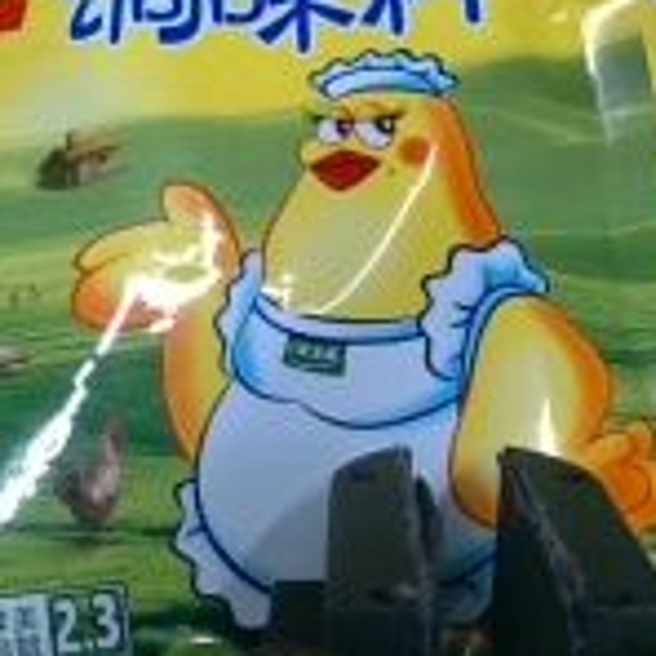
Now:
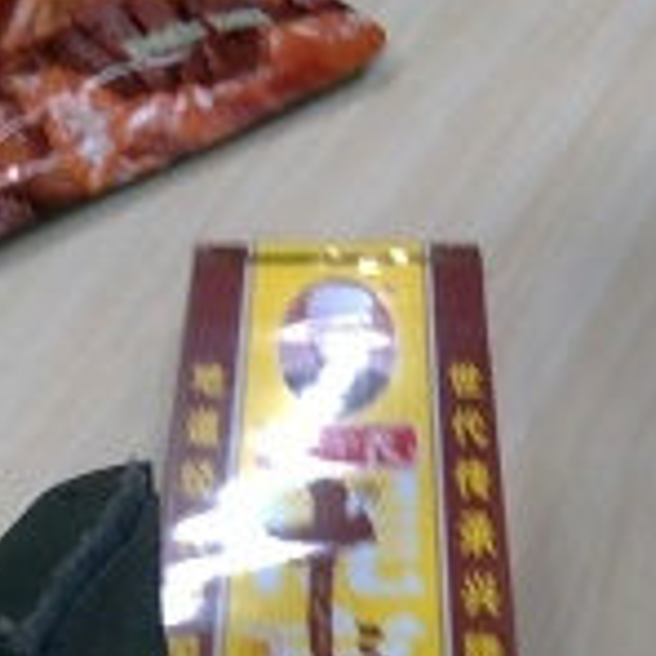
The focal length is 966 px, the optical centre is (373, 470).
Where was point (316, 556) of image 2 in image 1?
out of view
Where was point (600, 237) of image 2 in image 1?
out of view
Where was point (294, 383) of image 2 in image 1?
out of view
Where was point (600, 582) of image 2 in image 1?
out of view
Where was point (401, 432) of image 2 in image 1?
out of view
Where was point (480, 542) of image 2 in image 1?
out of view
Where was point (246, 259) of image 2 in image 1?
out of view
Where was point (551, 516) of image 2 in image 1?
out of view
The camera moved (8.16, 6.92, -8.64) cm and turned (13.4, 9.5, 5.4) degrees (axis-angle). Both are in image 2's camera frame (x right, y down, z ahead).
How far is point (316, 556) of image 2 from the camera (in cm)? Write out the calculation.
Same point in image 1: out of view, so can't triangulate
Depth ~ 15.9 cm
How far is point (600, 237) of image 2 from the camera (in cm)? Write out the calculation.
Same point in image 1: out of view, so can't triangulate
Depth ~ 23.2 cm
